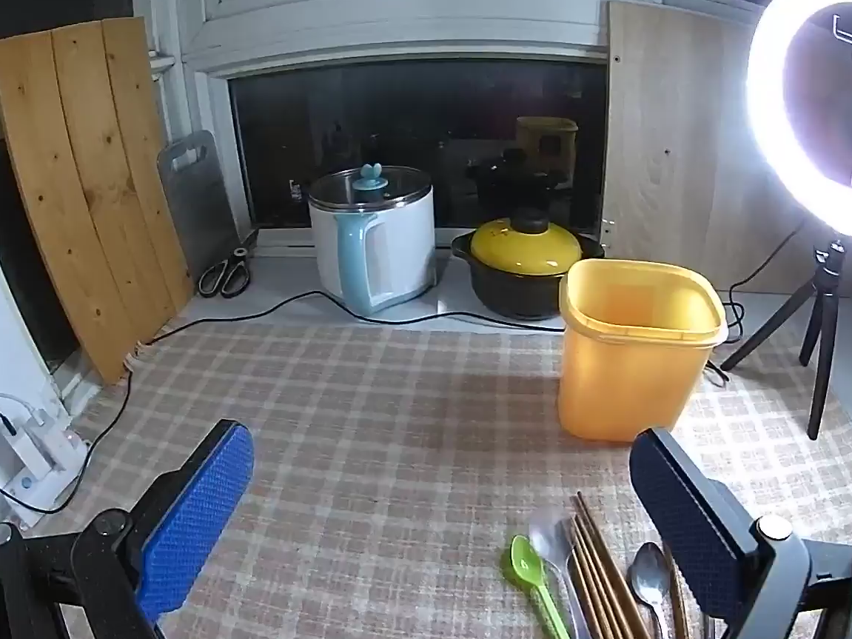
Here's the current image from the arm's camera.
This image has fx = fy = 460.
Prompt: More than 0.1 m wide: is that true of the white kettle?
Response: Yes

Prompt: Length of the yellow-lidded pot at (523, 243) (longest side)? Round it.
Response: close to 0.14 m

Prompt: Which is further into the scene, the yellow-lidded pot at (523, 243) or the yellow container?
Response: the yellow-lidded pot

Prompt: Depth of the white kettle from the viewer? Round it.
Response: The depth is 0.52 m.

